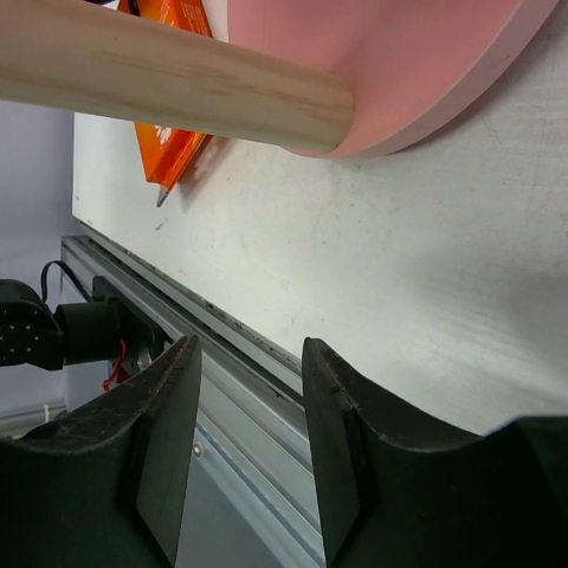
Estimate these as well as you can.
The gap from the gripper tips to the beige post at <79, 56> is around 3.7in.
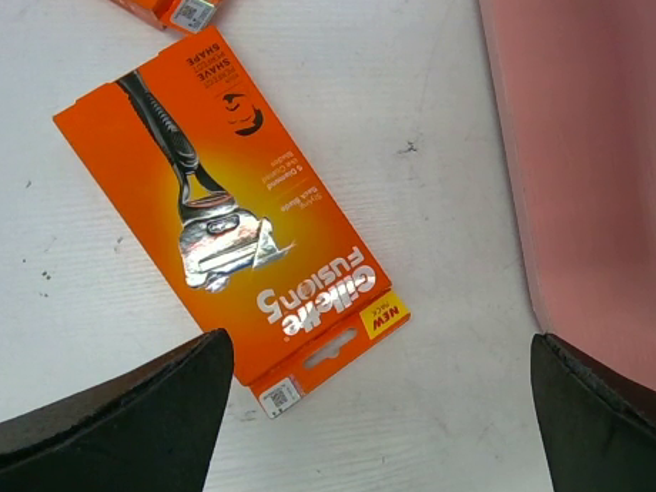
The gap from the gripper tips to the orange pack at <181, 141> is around 8.3in.
